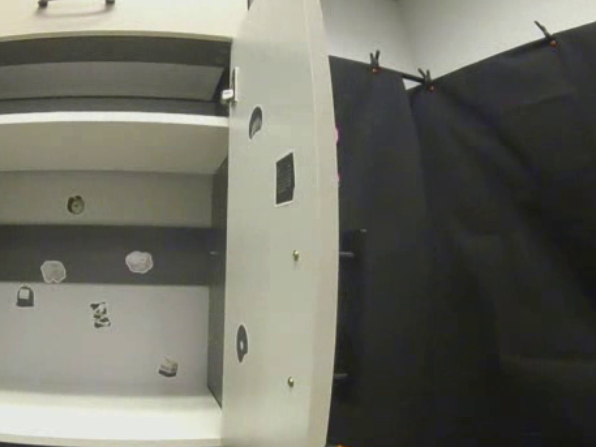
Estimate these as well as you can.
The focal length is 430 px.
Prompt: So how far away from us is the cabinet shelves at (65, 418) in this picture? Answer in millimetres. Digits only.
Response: 459

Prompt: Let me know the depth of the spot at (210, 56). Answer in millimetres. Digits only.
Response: 579

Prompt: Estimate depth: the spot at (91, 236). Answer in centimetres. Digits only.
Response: 69.8

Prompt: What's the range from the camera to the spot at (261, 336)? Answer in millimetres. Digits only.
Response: 344

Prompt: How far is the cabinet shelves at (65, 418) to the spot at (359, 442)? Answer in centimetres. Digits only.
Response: 81.9

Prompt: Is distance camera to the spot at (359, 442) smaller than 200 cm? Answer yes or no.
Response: yes

